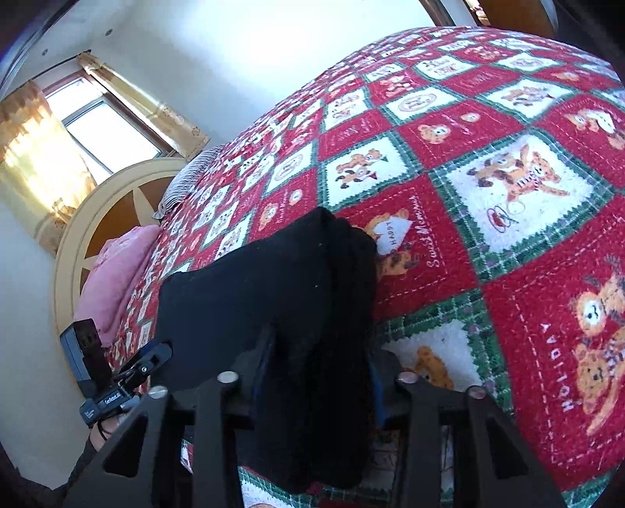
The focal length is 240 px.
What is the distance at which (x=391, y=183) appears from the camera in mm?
162

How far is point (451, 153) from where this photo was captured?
0.138 m

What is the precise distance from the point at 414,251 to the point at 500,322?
0.199 feet

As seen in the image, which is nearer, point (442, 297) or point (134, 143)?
point (442, 297)

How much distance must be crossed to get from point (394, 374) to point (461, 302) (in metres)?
0.044

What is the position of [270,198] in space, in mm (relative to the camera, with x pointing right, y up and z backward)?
(-55, 88, -286)

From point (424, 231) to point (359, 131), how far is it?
7.55 inches

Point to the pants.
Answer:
(273,281)

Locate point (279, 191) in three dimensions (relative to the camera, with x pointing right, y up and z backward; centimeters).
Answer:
(-4.3, 9.4, -27.8)

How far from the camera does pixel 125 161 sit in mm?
1296

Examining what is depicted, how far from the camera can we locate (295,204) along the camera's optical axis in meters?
0.233

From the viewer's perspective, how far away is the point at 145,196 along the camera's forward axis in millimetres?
1267

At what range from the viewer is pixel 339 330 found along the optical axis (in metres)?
0.115

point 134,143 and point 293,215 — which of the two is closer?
point 293,215

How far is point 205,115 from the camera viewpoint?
195.6 cm

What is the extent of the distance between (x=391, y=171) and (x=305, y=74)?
2.279 meters

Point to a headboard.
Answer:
(97, 235)

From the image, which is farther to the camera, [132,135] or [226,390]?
[132,135]

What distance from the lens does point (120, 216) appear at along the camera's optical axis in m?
1.087
